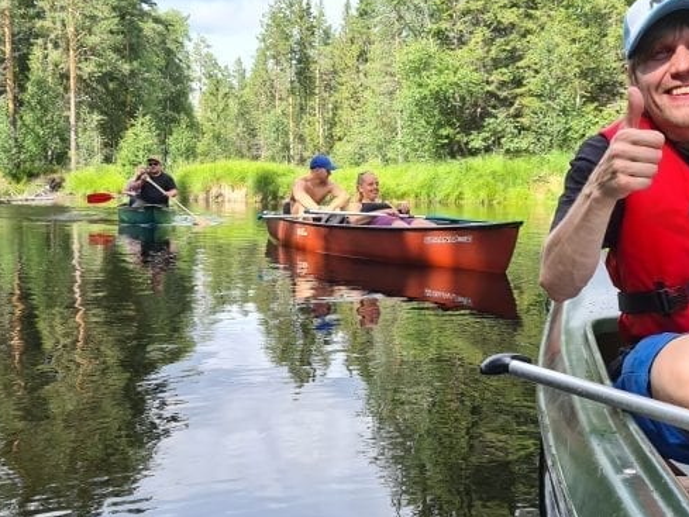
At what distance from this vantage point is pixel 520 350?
6.03 metres

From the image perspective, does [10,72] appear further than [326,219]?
Yes

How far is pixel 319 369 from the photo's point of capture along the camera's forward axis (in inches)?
228

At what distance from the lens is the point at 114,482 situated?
12.3ft

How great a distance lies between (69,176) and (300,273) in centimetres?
2452

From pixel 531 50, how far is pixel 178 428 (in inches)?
1082

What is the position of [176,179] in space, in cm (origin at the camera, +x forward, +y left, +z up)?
(3617, 742, 350)

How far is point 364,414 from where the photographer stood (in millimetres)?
4717

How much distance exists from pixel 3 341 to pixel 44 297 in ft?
7.43

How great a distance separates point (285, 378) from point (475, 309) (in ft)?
9.36

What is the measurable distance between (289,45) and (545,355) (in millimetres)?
62504

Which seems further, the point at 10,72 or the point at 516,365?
the point at 10,72

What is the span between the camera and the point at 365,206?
11.9 m

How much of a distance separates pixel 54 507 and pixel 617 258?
250cm

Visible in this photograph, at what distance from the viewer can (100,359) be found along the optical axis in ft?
19.7

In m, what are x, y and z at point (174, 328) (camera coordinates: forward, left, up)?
(7.19, 1.49, -0.61)

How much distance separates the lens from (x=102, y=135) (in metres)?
43.3

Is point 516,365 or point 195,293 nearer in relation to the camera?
point 516,365

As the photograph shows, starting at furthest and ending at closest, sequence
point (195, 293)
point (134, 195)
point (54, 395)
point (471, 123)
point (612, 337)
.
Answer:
point (471, 123) → point (134, 195) → point (195, 293) → point (54, 395) → point (612, 337)

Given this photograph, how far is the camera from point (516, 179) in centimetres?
2531

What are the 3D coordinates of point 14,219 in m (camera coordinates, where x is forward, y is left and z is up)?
(21.07, 8.43, 1.02)

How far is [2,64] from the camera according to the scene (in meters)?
37.3

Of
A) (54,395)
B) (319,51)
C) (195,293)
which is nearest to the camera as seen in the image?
(54,395)
